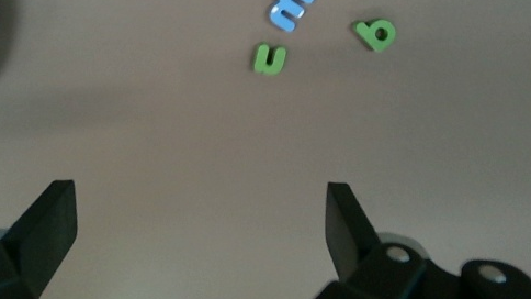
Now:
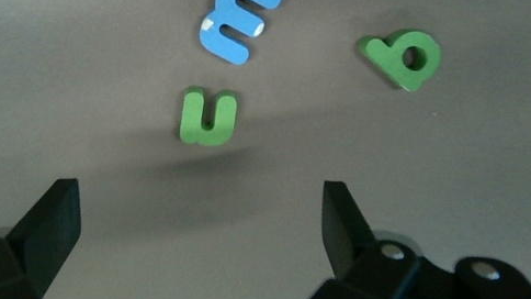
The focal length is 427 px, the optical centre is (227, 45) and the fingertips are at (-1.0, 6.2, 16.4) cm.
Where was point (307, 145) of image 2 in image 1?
[320, 78]
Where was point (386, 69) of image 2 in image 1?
[366, 39]
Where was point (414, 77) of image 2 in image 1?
[380, 44]
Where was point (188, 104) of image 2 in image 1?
[260, 51]
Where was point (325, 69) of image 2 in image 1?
[333, 37]
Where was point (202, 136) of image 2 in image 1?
[266, 68]
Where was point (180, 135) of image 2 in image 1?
[254, 68]
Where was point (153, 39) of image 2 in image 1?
[243, 15]
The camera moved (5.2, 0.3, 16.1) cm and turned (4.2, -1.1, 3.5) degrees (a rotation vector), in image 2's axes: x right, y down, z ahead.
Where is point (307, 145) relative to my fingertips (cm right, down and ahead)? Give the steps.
Match in image 1: (320, 78)
Lens distortion: small
Without the rotation = (320, 78) rotated by (-4.2, 1.1, -3.5) degrees = (332, 104)
Shift in y = 104 - 145 = -41 px
Pixels from centre = 104 - 45 = 59 px
Depth = (focal length * move down - pixels from centre * move ahead) / shift = (427 * 0.3 - 59 * 16.1) / (-41) = (128.1 - 949.9) / (-41) = -821.8 / (-41) = 20.0 cm
Right of the camera = (x - centre x) * depth / focal length = (307 - 227) * 20.0 / 427 = 3.7 cm
Down from the camera = (y - centre y) * depth / focal length = (145 - 45) * 20.0 / 427 = 4.7 cm
From the fingertips = (right, down, depth) - fingertips = (3.7, 4.7, 20.0) - (-1.0, 6.2, 16.4) = (4.7, -1.5, 3.6) cm
Is that point where the fingertips would close? no
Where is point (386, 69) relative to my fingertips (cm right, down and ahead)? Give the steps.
Match in image 1: (366, 39)
Lens distortion: small
Without the rotation = (366, 39) rotated by (-4.2, 1.1, -3.5) degrees = (376, 62)
Shift in x = 376 - 386 = -10 px
Pixels from centre = 376 - 227 = 149 px
Depth = (focal length * move right - pixels from centre * move ahead) / shift = (427 * 5.2 - 149 * 16.1) / (-10) = (2220.4 - 2398.9) / (-10) = -178.5 / (-10) = 17.9 cm
Right of the camera = (x - centre x) * depth / focal length = (386 - 227) * 17.9 / 427 = 6.7 cm
Down from the camera = (y - centre y) * depth / focal length = (69 - 45) * 17.9 / 427 = 1.0 cm
From the fingertips = (right, down, depth) - fingertips = (6.7, 1.0, 17.9) - (-1.0, 6.2, 16.4) = (7.7, -5.2, 1.5) cm
Is that point where the fingertips would close? no
